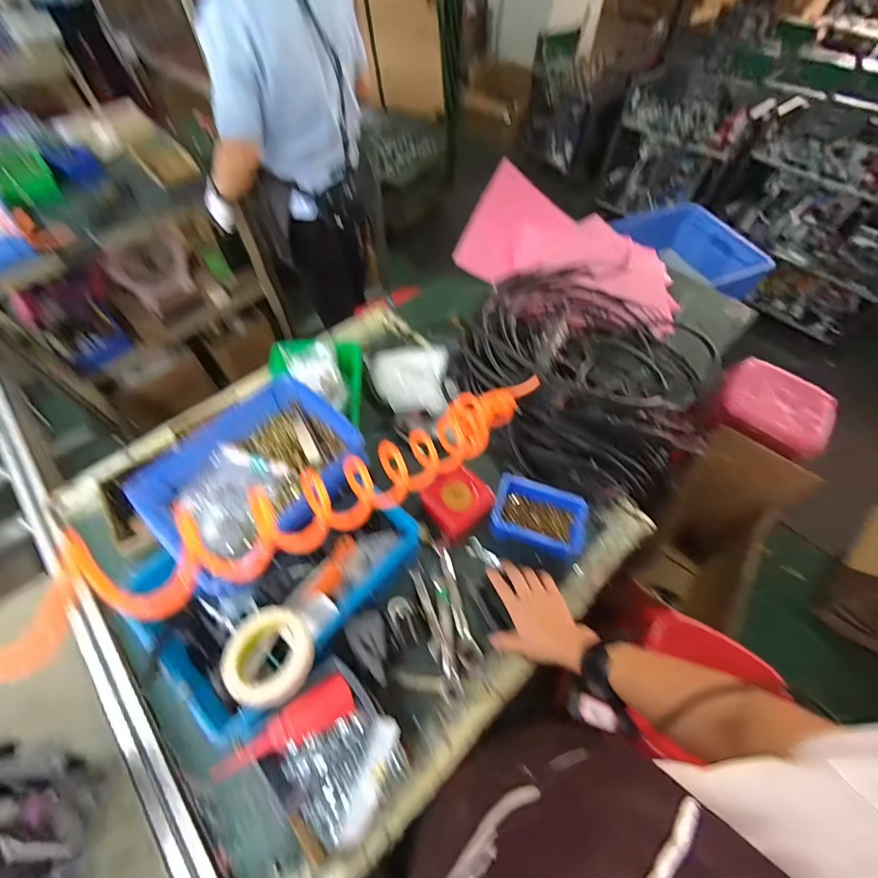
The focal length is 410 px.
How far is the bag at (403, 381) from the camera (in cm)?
85.2
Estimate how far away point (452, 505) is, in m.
0.68
